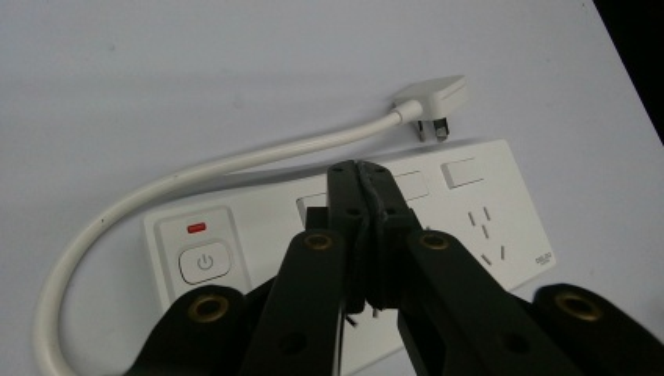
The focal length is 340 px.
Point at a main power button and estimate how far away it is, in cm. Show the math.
Position in the image: (205, 259)
Edge pixels: (180, 269), (228, 256)
Size in pixels = √((228 - 180)² + (269 - 256)²) = 50 px
Physical size ≈ 1.8 cm
Depth = focal length × physical size / size in pixels = 340 × 1.8 / 50 = 12.2 cm
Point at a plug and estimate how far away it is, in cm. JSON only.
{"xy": [439, 94], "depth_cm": 19.1}
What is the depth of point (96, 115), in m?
0.15
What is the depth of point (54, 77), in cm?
15.2
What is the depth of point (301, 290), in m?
0.06
